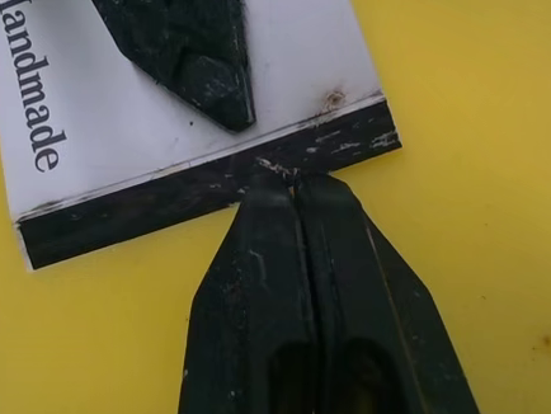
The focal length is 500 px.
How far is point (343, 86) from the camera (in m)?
0.10
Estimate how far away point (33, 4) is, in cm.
11.6
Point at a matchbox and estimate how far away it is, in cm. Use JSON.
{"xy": [126, 122], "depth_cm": 10.7}
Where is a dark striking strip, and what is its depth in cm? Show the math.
Position in the image: (212, 194)
Endpoints: (24, 245), (394, 124)
Span in pixels = √((394 − 24)² + (245 − 124)²) = 389 px
True span ≈ 8.3 cm
Depth = focal length × true span ÷ span in pixels = 500 × 8.3 ÷ 389 = 10.7 cm
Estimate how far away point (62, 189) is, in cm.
10.7
